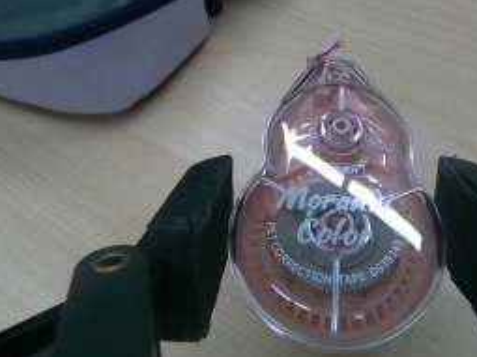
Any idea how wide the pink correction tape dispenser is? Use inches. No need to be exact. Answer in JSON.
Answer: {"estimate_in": 2}
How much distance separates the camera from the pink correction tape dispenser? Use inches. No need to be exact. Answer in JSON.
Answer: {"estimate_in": 3}
